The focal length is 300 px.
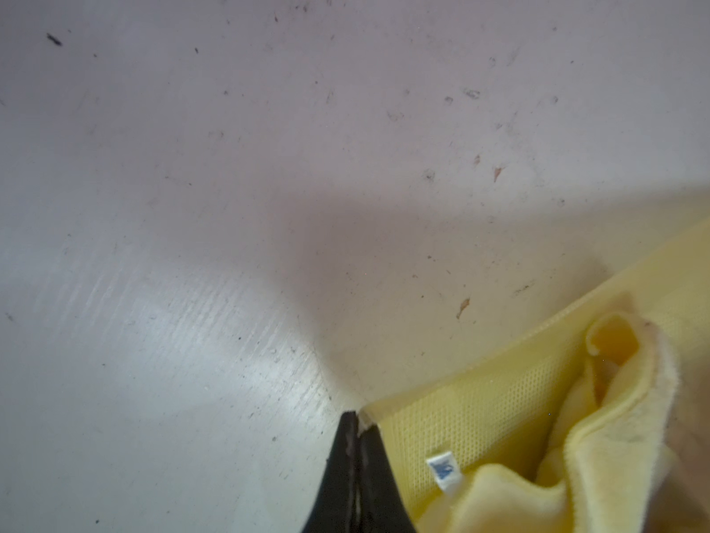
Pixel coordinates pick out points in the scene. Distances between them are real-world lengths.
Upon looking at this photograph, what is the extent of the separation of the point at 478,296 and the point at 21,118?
7.62 inches

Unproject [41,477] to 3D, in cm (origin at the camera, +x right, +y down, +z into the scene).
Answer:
(-13.3, 8.4, 12.6)

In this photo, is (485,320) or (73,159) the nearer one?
(73,159)

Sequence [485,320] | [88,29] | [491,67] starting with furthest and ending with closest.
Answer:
[485,320] → [491,67] → [88,29]

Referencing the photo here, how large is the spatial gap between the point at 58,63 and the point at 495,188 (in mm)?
176

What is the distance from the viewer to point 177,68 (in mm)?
108

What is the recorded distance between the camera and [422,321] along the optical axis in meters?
0.146

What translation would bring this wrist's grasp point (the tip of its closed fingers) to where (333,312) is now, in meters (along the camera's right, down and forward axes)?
(-0.009, -0.030, 0.041)

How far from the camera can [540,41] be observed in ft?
0.431

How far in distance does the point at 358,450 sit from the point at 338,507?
16mm

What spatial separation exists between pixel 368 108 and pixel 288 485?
0.561ft

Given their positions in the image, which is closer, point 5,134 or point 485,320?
point 5,134

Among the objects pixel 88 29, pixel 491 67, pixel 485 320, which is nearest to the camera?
pixel 88 29

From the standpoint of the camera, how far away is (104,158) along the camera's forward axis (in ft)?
0.356

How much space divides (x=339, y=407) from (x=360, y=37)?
0.503 feet

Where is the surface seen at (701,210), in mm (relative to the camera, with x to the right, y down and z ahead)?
(192, -29, 165)

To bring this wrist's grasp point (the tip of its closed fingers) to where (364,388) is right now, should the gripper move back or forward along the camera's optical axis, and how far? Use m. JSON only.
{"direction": "forward", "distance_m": 0.052}

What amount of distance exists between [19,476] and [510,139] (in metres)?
0.252

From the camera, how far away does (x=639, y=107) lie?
0.146 meters

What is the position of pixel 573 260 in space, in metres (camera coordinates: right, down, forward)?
(0.113, -0.003, 0.155)

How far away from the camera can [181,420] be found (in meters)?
0.133

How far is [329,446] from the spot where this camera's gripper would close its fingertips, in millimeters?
67

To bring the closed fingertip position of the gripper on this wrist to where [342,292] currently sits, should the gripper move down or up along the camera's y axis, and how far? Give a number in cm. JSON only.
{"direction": "up", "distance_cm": 3.8}

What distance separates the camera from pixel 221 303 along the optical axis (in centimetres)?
12.6

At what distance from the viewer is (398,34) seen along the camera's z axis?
120 mm

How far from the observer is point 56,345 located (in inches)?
4.61

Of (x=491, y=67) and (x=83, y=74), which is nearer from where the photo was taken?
(x=83, y=74)
